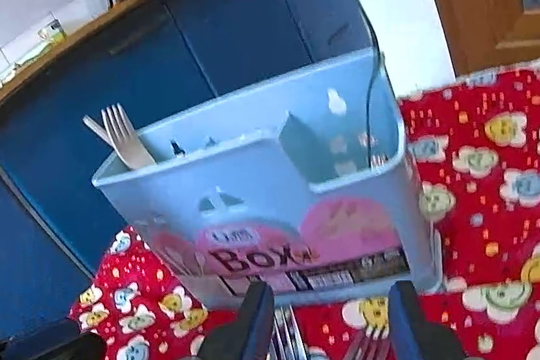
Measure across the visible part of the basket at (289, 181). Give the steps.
True size ≈ 13.9 cm
Opposite edges: (230, 95), (294, 303)
Apparent size = √((294 − 230)² + (303 − 95)²) = 218 px
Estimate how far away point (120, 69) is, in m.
0.65
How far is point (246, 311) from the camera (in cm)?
10.4
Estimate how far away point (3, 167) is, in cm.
48.4
